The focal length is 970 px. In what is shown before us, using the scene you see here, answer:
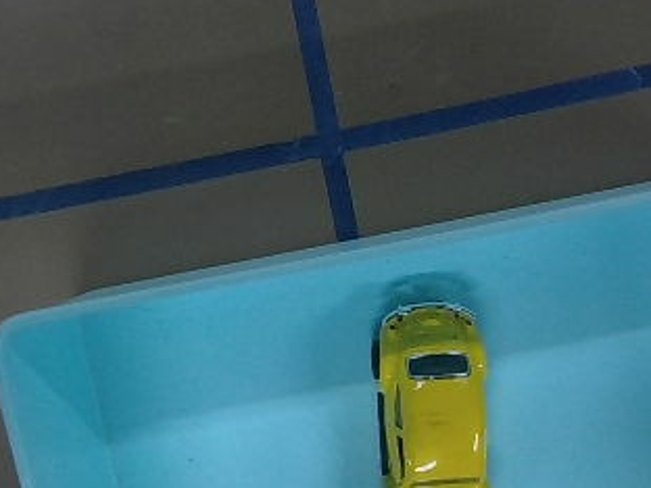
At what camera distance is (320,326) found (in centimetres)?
43.7

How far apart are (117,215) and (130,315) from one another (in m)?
0.045

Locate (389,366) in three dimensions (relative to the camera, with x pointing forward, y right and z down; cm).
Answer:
(41.5, 2.7, 5.2)

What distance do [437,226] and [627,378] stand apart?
0.113 m

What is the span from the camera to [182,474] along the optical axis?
0.440 meters

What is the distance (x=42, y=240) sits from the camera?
0.427 meters

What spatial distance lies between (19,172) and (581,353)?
26.4 centimetres

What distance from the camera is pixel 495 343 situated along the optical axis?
442 millimetres

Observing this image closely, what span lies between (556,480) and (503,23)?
0.208 metres

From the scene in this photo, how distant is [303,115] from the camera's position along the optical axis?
16.84 inches

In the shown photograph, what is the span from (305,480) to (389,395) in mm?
63

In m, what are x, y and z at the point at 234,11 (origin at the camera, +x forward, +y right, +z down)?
(0.421, -0.039, -0.101)

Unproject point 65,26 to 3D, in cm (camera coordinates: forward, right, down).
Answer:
(41.8, -11.3, -9.5)

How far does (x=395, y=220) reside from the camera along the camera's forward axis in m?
0.436

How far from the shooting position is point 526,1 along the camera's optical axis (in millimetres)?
428

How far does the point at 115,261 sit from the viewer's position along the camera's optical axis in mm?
430

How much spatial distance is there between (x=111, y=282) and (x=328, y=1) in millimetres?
157

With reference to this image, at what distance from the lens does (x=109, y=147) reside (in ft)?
1.392
